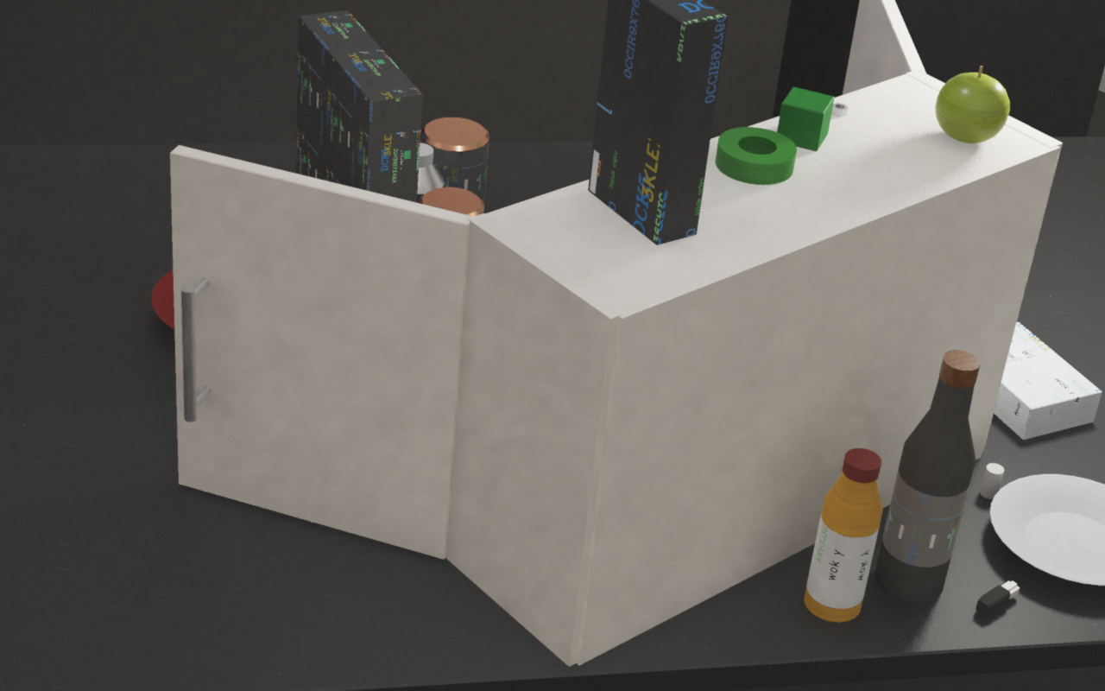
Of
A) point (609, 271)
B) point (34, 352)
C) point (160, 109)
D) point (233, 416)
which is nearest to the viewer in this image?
point (609, 271)

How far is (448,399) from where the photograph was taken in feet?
5.172

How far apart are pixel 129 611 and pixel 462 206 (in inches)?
21.96

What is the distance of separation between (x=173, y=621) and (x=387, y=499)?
8.03 inches

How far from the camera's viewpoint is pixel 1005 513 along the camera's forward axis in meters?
1.767

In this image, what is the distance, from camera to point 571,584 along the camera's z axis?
60.36 inches

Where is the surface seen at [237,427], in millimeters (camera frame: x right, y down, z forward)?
(-268, 70, 1665)

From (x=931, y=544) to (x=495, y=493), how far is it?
0.371m

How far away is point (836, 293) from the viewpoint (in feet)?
5.116

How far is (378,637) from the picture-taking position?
1582 mm

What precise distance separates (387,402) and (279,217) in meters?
0.179

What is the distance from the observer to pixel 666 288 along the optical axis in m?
1.431

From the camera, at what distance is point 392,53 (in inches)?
156.07

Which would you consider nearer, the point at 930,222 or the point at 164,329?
the point at 930,222

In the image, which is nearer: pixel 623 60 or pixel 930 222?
pixel 623 60

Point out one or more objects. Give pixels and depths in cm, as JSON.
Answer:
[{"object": "cap", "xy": [992, 480], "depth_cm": 179.7}]

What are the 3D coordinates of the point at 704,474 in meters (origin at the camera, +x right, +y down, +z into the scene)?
(0.121, 0.103, 1.560)

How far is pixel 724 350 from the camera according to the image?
4.905 feet
